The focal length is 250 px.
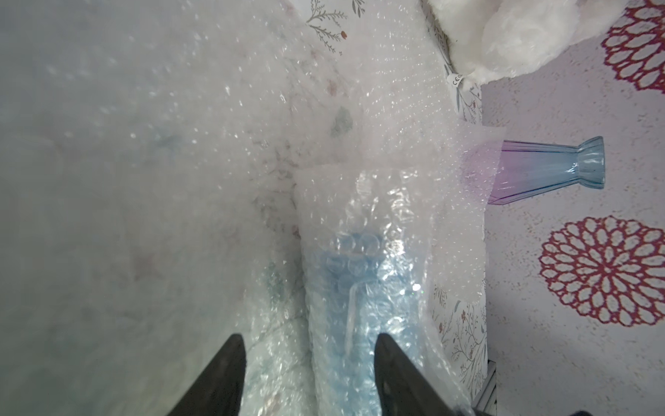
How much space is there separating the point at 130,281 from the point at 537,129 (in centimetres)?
68.3

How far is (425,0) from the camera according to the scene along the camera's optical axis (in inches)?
11.97

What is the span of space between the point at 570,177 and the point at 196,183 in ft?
1.388

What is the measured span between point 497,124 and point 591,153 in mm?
285

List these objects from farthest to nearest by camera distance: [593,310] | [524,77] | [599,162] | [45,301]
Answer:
[524,77]
[593,310]
[599,162]
[45,301]

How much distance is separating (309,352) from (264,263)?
0.215 feet

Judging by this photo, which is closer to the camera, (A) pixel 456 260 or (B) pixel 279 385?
(B) pixel 279 385

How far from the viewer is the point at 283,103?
0.146 m

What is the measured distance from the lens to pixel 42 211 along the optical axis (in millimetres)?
73

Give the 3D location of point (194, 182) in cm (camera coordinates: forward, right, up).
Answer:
(10.8, -6.3, 1.1)

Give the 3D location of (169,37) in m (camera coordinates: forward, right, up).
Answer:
(0.102, -0.070, 0.069)

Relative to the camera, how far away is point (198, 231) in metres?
0.109

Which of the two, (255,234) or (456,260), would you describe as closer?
(255,234)

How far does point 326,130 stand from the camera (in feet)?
0.569

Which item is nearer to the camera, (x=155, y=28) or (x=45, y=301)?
(x=45, y=301)

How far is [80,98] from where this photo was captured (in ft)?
0.264

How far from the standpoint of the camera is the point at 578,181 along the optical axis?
1.105ft

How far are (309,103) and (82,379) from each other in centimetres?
16.1

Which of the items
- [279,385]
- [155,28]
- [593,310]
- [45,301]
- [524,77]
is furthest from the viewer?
[524,77]

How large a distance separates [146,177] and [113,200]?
0.046 ft

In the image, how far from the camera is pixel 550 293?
0.517 meters

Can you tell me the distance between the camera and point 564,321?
0.504m

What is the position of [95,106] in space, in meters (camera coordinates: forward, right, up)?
(0.084, -0.086, 0.035)
